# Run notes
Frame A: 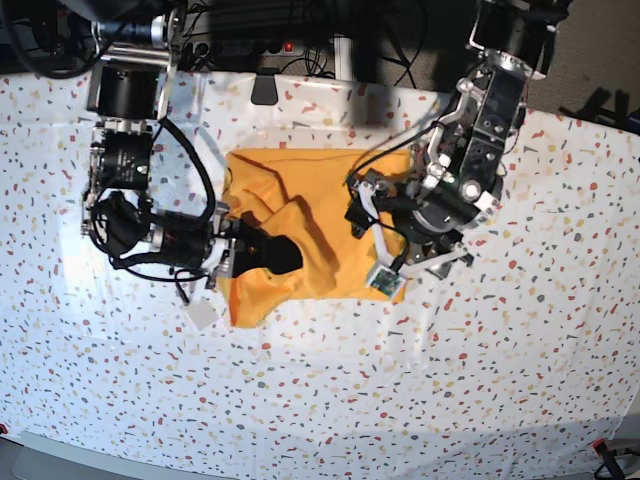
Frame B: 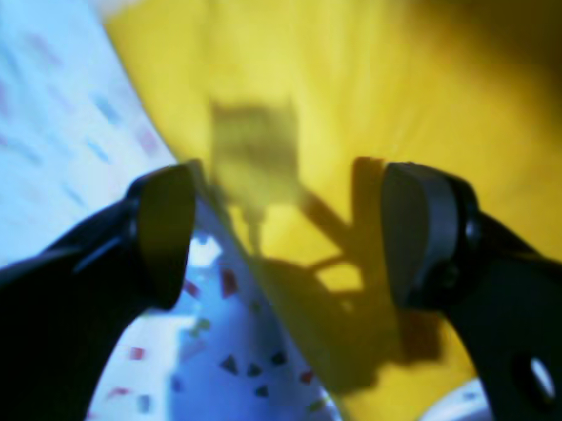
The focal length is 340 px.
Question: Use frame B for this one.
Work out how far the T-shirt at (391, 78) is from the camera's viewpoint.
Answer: It's 14.3 cm away.

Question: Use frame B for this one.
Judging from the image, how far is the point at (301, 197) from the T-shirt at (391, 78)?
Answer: Close to 6.3 cm.

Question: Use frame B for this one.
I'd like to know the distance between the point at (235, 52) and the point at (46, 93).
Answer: Somewhere around 9.7 cm.

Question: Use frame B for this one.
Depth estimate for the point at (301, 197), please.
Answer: Roughly 15.0 cm from the viewpoint.

